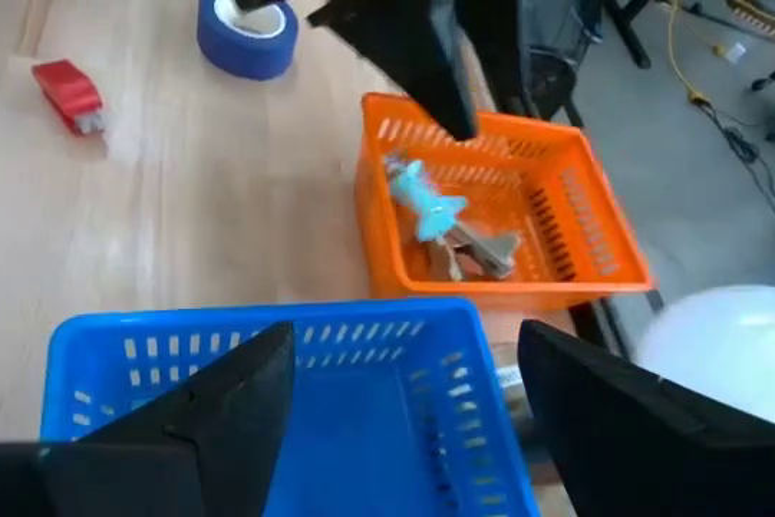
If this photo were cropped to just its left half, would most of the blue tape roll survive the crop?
yes
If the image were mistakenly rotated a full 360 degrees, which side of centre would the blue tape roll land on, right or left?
left
